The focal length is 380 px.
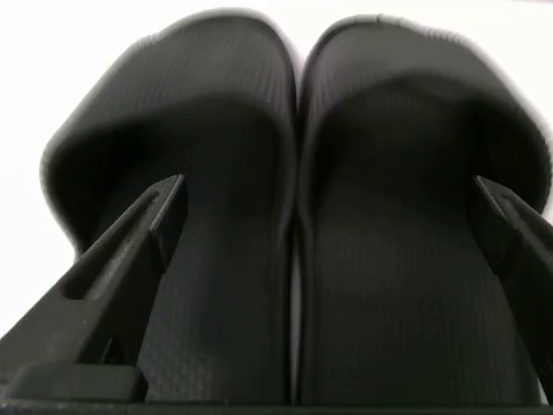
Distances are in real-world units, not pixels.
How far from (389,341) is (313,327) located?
25 millimetres

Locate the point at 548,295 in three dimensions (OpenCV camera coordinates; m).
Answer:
(0.062, 0.020, 0.081)

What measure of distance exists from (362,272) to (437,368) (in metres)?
0.038

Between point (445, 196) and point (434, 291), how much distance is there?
0.121ft

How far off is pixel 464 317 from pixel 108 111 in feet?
0.454

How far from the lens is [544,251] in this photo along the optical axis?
3.34 inches

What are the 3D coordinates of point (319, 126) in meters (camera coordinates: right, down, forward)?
(0.015, -0.028, 0.131)

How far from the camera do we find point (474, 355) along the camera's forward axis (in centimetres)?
11.7

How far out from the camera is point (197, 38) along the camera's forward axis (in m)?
0.156

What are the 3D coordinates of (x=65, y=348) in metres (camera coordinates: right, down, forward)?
(-0.038, 0.025, 0.070)

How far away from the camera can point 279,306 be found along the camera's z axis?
130 mm

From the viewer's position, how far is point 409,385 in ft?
0.375

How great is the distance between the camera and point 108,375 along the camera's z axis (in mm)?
62

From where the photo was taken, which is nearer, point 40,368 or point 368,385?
point 40,368

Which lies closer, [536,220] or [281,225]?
[536,220]

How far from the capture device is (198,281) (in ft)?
0.447

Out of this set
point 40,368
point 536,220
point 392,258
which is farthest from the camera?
point 392,258

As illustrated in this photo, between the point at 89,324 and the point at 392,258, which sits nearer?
the point at 89,324

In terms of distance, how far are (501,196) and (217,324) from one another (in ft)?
0.323

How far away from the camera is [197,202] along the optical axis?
5.66 inches

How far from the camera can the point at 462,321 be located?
0.401 feet

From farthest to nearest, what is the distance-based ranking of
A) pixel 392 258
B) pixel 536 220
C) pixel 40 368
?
pixel 392 258
pixel 536 220
pixel 40 368
